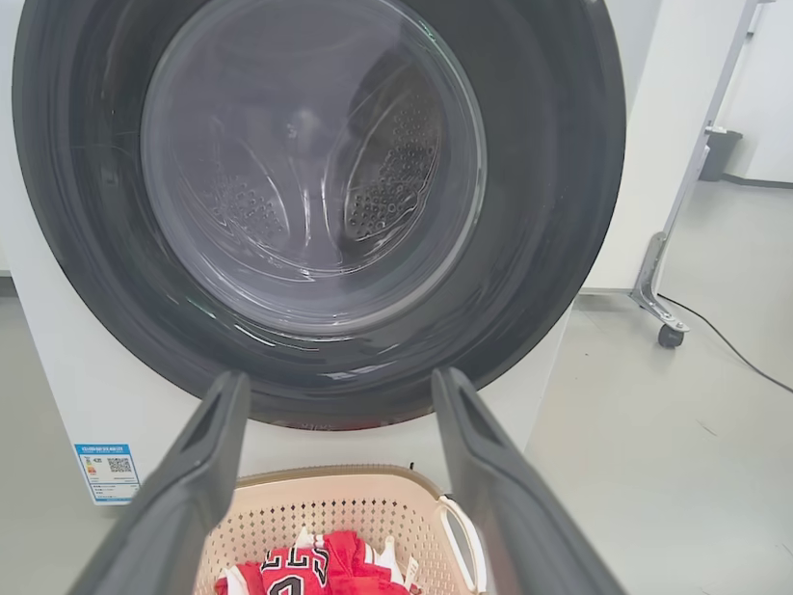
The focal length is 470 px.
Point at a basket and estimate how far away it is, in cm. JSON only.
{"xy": [377, 500], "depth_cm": 55.6}
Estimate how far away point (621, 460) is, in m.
0.776
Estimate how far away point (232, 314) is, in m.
0.481
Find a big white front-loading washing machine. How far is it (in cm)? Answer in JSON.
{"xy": [300, 147], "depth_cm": 44.9}
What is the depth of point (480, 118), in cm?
37.7
